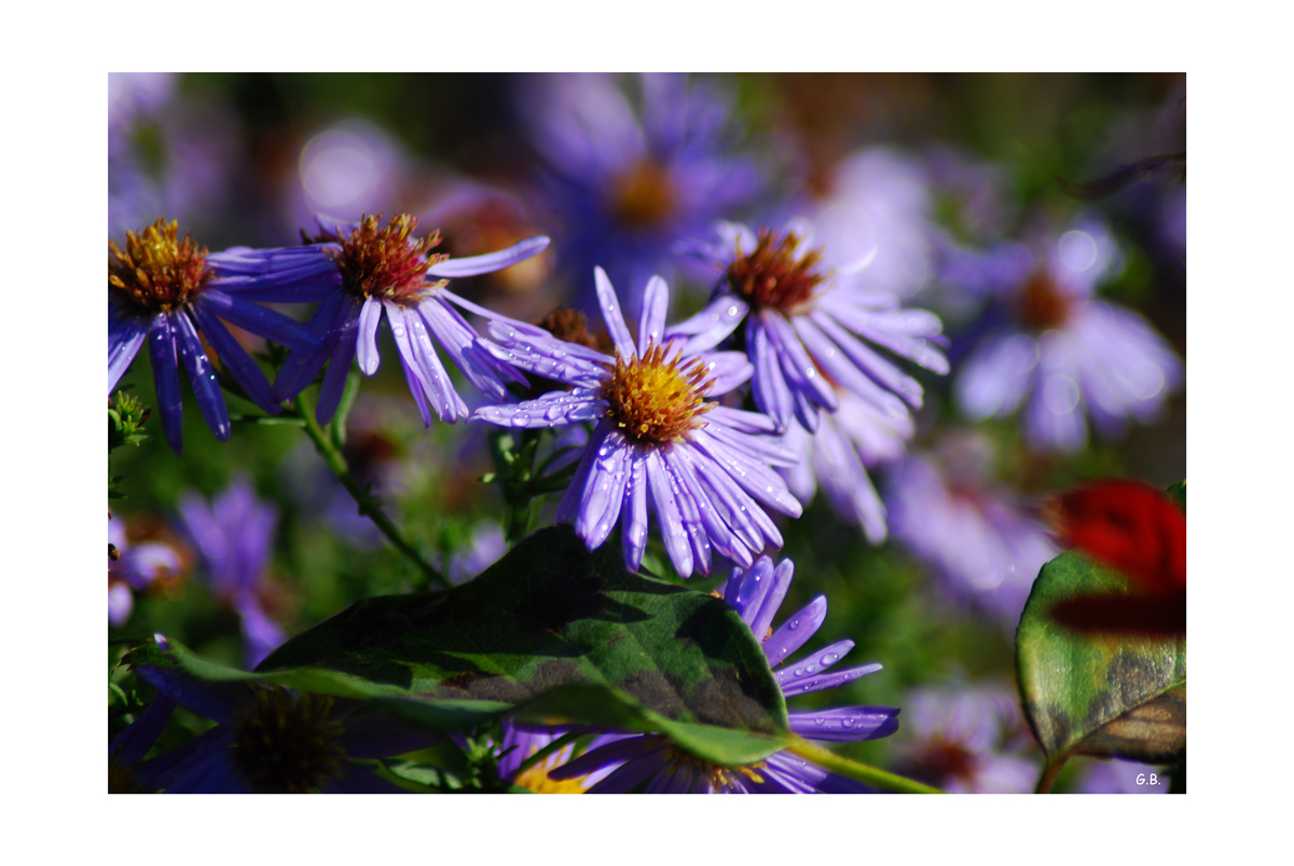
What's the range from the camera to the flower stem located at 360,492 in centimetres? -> 13
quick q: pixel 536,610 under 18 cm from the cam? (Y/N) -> Y
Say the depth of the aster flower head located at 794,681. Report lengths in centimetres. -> 12
